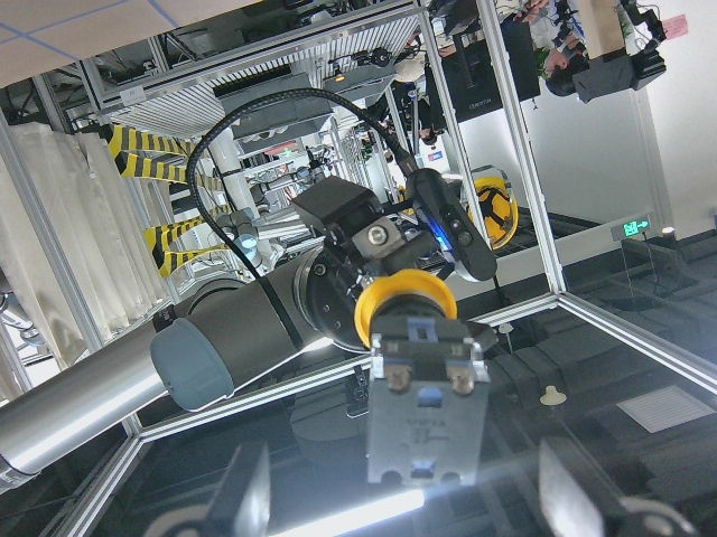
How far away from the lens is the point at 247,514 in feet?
0.45

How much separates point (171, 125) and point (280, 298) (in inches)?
83.50

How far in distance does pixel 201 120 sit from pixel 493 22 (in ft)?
5.18

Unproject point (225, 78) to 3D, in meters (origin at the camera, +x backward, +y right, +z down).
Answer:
(-1.841, -0.481, -0.681)

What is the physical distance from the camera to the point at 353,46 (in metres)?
2.02

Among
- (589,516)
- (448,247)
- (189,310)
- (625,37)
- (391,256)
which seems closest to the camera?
(589,516)

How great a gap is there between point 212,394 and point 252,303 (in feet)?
0.27

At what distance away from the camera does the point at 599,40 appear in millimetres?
1887

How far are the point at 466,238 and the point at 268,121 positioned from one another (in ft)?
5.79

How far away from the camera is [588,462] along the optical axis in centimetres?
13.5

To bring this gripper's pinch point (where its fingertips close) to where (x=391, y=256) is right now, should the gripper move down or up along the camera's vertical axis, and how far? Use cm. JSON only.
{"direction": "up", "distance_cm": 6.5}

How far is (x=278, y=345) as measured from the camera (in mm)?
426

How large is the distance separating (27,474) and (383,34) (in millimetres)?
1868

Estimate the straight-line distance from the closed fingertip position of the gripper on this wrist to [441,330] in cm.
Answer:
9.1

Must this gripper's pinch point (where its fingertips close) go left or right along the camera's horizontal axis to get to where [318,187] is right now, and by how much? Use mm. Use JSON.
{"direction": "left", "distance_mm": 40}

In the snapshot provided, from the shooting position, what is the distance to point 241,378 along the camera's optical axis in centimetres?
43.0

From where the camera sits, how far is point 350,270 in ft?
0.97

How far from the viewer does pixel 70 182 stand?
2669 mm

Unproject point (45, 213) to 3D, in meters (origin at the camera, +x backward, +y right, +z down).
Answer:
(-1.279, -0.780, -0.142)

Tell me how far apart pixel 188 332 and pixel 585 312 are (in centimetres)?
101.9

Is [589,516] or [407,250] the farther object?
[407,250]

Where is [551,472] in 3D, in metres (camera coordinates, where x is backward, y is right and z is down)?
(-0.170, 0.062, 0.066)

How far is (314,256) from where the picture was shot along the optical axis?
0.35 metres

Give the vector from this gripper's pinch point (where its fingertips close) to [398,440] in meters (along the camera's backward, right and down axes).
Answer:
(-0.081, 0.005, 0.022)

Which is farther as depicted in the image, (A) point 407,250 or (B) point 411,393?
(A) point 407,250

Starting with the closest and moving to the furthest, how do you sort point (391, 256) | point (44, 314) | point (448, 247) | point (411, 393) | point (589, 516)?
point (589, 516) < point (411, 393) < point (391, 256) < point (448, 247) < point (44, 314)

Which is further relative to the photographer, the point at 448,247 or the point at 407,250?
the point at 448,247
